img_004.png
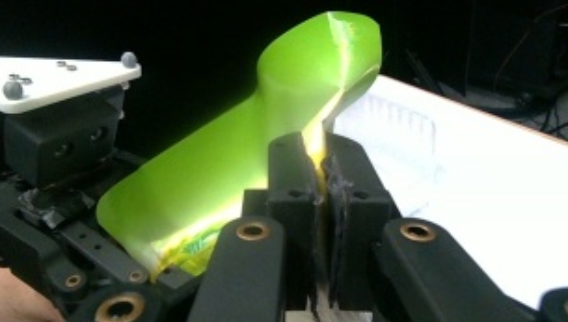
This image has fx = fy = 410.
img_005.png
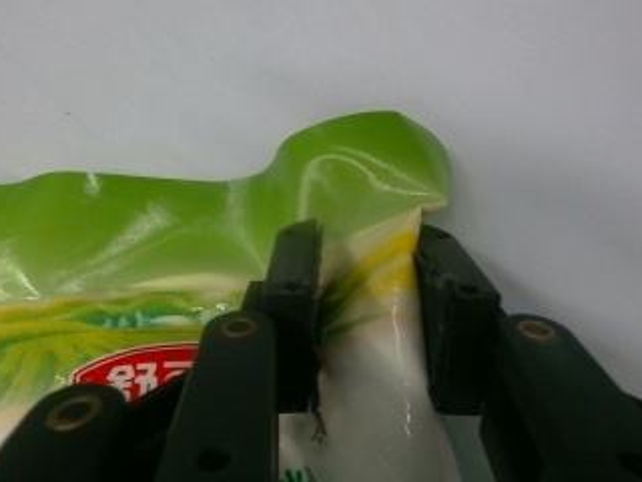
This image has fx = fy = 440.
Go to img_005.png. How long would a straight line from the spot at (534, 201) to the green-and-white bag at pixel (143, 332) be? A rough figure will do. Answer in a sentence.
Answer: That's roughly 11 centimetres.
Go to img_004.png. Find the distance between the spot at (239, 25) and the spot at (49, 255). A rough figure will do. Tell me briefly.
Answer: Approximately 106 centimetres.
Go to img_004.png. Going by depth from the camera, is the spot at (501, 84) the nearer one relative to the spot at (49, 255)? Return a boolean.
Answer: False
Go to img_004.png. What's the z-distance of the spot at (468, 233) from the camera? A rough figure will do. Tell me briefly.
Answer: Maybe 39 centimetres.
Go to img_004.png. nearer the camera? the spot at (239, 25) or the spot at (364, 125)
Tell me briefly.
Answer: Going with the spot at (364, 125).
